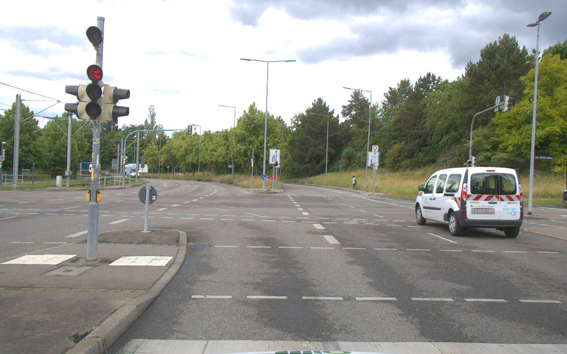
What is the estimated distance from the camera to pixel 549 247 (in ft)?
35.6

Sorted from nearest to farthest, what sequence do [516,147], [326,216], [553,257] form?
[553,257]
[326,216]
[516,147]

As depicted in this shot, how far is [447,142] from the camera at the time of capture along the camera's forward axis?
67.6 meters

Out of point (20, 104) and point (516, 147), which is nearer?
point (516, 147)

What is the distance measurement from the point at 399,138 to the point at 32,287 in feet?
230

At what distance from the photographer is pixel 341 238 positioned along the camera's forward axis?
11717 mm

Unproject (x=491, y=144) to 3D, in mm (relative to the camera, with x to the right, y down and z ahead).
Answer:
(20921, -2892, 49146)

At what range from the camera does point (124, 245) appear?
32.0ft

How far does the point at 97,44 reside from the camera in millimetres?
7639

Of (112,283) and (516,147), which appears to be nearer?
(112,283)

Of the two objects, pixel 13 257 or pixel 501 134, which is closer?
pixel 13 257

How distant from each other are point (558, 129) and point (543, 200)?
15023mm

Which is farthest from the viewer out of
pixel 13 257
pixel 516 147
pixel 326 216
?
pixel 516 147

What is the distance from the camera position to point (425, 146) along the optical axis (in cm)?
6967

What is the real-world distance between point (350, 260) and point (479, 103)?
164ft

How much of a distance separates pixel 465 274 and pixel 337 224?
7673 millimetres

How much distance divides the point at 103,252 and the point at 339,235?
5869 mm

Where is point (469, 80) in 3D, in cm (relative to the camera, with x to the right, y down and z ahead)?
(2056, -1004, 5391)

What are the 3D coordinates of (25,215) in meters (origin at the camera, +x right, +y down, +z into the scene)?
(-9.04, 1.37, 16.41)

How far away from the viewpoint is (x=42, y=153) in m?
69.0

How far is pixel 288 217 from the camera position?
1775cm

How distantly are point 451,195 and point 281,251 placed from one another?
5.89m

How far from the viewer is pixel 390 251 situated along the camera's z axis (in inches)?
385
